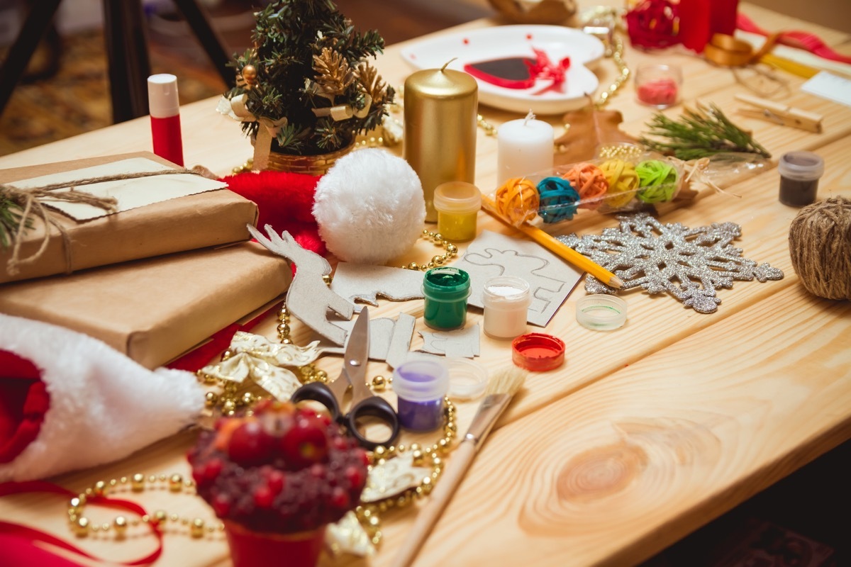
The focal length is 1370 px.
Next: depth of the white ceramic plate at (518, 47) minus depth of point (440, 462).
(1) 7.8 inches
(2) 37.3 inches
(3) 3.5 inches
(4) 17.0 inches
4
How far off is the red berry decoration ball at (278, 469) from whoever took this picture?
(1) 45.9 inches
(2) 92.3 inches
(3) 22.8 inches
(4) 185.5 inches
3
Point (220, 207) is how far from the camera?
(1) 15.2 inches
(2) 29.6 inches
2
